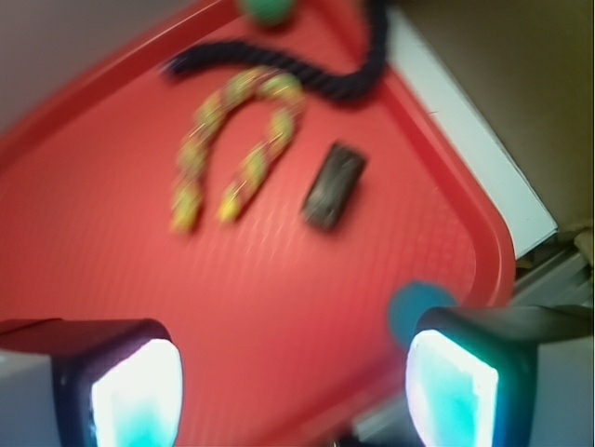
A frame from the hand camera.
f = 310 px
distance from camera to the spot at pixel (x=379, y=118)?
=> Roughly 218 mm
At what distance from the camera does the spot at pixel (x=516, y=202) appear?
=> Roughly 198 mm
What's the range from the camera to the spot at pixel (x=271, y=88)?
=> Roughly 214 mm
